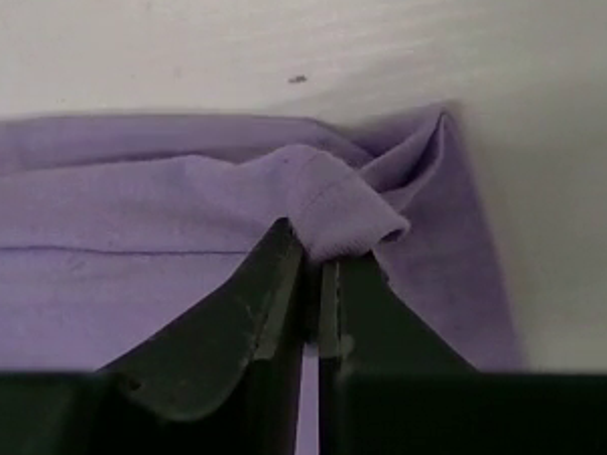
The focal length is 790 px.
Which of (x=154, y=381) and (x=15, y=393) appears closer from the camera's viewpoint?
(x=15, y=393)

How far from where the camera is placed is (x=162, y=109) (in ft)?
0.615

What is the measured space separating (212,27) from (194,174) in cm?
3.3

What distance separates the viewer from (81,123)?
191mm

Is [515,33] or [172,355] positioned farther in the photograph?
[515,33]

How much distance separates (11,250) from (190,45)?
0.073 metres

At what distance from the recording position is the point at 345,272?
11.8 cm

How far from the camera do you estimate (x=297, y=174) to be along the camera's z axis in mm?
164

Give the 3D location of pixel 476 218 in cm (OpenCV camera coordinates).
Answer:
(3.9, -0.2, 17.5)

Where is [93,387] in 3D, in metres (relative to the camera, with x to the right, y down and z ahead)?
(-0.011, 0.008, 0.041)

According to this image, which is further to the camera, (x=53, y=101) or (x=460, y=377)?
(x=53, y=101)

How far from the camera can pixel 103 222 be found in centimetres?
19.2

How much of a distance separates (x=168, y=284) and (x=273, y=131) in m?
0.048

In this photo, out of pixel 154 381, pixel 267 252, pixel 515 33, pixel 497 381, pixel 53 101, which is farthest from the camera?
pixel 53 101

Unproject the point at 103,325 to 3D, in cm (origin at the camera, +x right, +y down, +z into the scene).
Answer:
(-5.1, 2.5, 21.1)

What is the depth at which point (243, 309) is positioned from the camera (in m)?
0.103

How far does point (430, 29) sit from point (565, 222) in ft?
0.177

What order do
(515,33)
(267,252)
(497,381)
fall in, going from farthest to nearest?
1. (515,33)
2. (267,252)
3. (497,381)

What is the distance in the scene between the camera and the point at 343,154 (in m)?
0.176

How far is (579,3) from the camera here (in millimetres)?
154

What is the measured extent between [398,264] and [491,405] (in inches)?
5.62

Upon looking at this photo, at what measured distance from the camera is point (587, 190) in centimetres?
17.2

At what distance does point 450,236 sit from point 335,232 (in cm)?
4.5
